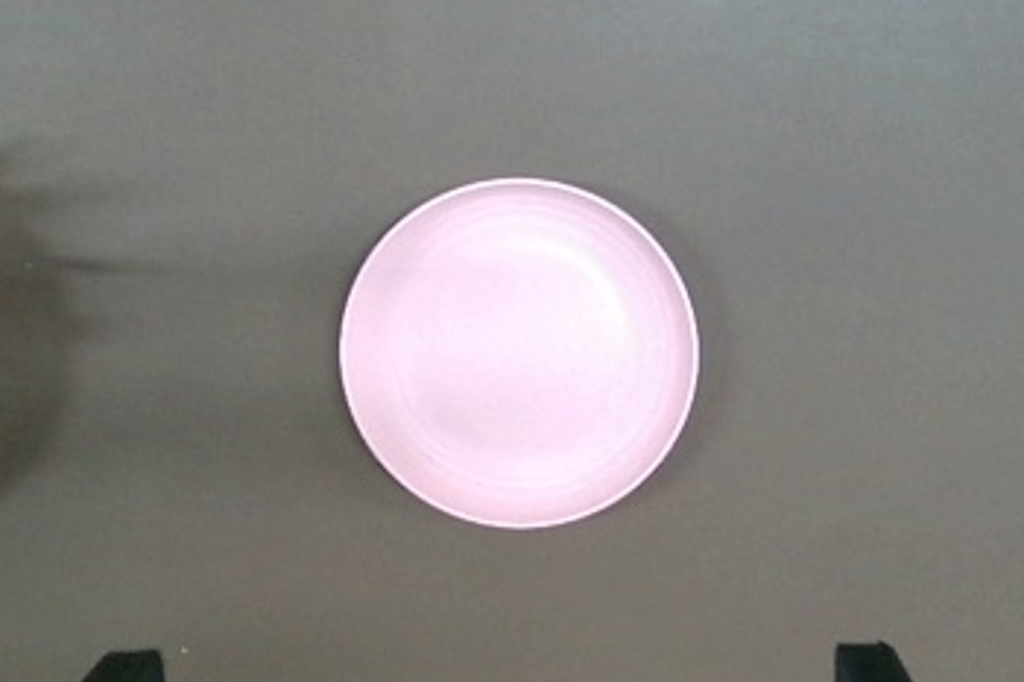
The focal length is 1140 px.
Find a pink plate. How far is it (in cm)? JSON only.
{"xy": [522, 341], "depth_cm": 63.8}
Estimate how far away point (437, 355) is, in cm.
63.9
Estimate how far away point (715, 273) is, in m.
0.640
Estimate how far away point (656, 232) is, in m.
0.637
